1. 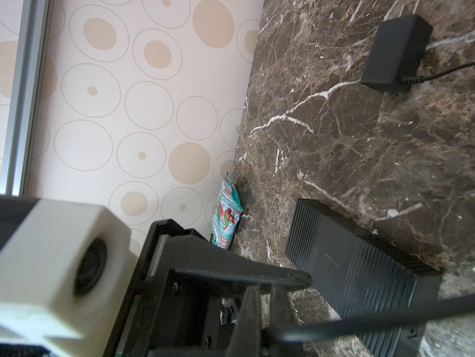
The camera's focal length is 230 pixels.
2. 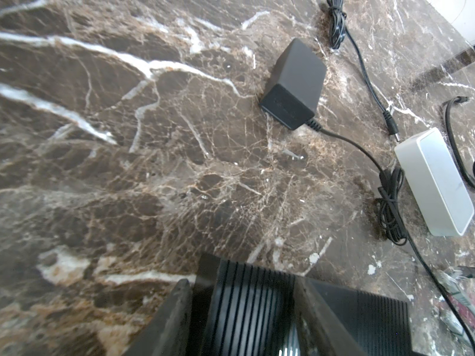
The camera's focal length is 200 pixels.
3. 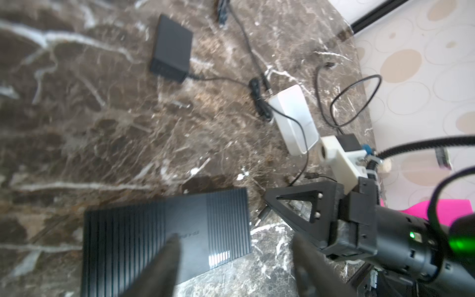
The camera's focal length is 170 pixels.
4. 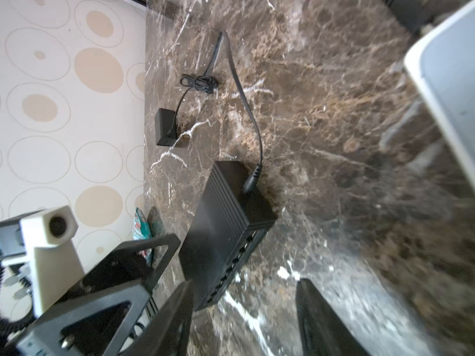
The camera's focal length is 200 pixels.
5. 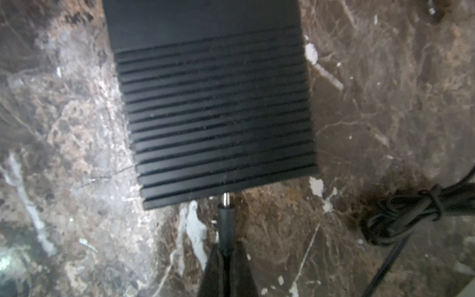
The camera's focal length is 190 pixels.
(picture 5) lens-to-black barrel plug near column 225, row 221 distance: 0.09 metres
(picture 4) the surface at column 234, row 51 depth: 0.20 metres
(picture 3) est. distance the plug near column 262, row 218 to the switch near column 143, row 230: 0.15 metres
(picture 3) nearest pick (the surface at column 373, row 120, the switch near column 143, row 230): the switch near column 143, row 230
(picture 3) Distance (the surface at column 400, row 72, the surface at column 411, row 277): 0.70 metres
